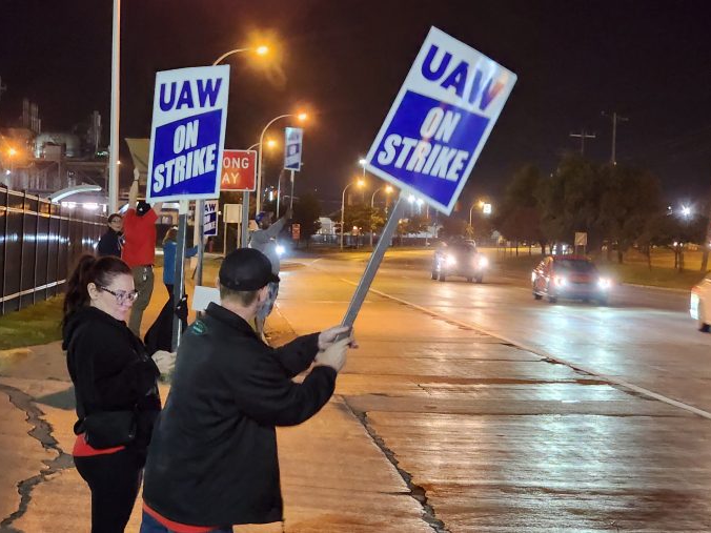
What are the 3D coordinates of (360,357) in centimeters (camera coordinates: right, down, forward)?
(7, 137, 1457)

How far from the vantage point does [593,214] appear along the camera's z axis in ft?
219

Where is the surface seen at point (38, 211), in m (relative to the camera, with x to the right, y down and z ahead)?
(-6.04, -1.04, 18.55)

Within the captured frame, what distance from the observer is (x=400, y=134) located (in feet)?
12.8

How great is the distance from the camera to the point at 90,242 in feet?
84.7

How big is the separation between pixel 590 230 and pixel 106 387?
6645cm

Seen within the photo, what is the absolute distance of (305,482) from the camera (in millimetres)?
7278

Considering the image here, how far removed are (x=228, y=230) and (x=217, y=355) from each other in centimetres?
5653

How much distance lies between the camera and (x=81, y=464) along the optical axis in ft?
13.6

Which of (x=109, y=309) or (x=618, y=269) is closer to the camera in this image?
(x=109, y=309)

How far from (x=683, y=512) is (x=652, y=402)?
4700 millimetres

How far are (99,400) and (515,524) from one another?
3375 millimetres

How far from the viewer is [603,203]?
65758mm

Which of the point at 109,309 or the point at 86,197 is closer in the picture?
the point at 109,309

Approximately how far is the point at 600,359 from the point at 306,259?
2382 inches

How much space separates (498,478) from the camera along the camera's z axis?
7.55 meters

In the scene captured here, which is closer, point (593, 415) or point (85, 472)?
point (85, 472)

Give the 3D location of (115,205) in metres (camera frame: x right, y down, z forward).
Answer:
(-4.19, -1.06, 16.94)

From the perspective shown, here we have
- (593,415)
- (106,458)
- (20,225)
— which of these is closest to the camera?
(106,458)

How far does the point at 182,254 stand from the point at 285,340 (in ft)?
32.4

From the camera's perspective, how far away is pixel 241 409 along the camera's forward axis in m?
3.29

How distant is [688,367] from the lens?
14.5 meters

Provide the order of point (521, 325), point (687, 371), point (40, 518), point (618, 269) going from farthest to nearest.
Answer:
point (618, 269)
point (521, 325)
point (687, 371)
point (40, 518)
